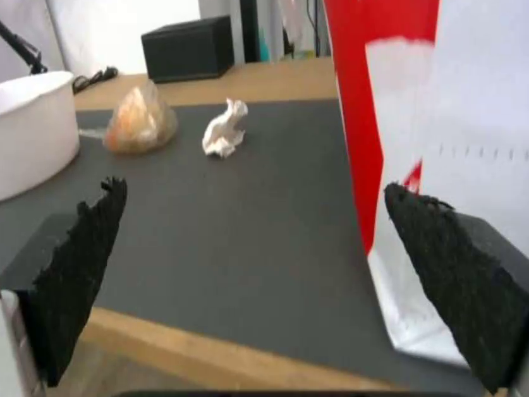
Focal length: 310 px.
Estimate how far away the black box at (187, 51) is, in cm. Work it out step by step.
Physical size ≈ 22.5 cm
Edge pixels: (145, 58), (232, 44)
Size in pixels = √((232 - 145)² + (58 - 44)²) = 88 px
Depth = focal length · physical size / size in pixels = 310 · 22.5 / 88 = 79.3 cm
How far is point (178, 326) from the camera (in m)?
0.237
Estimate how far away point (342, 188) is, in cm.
33.3
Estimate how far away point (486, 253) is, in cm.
7.7
